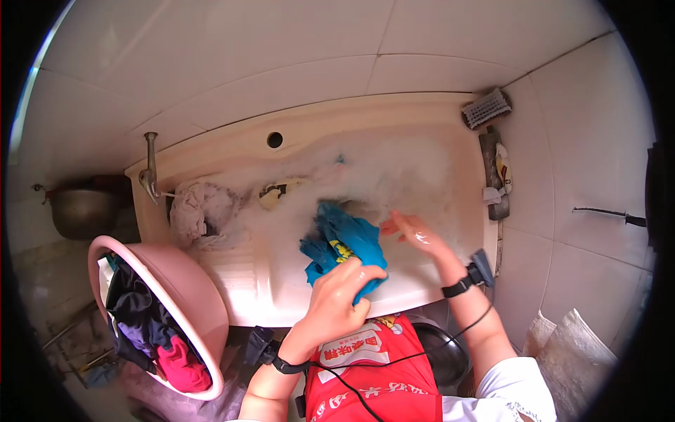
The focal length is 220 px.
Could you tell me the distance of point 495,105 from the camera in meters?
0.326

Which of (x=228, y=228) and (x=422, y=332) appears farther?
(x=422, y=332)

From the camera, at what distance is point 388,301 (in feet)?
1.533

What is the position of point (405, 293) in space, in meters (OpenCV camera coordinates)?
(0.170, 0.231, 0.466)

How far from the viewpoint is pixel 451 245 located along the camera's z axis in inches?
21.00

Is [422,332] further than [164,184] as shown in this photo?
Yes

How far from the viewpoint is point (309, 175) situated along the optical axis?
20.48 inches

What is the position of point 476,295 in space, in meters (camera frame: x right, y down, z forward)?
(0.244, 0.169, 0.285)

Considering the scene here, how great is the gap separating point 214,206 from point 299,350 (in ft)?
1.413

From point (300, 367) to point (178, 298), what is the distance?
0.236 m

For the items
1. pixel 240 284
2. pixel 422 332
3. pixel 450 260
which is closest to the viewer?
pixel 450 260

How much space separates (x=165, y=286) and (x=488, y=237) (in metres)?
0.706

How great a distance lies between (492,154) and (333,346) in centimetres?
64.2

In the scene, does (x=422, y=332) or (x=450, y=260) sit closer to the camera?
(x=450, y=260)

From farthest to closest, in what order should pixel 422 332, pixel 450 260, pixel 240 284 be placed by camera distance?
1. pixel 422 332
2. pixel 240 284
3. pixel 450 260

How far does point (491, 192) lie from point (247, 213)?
60.8 cm

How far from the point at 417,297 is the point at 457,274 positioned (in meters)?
0.184

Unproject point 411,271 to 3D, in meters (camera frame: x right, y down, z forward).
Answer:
(0.203, 0.193, 0.521)

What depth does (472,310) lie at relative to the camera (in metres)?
0.285

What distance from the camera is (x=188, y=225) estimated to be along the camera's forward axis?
0.477 meters

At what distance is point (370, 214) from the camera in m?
0.550

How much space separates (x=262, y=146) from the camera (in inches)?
16.87

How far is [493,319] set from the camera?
0.843 ft
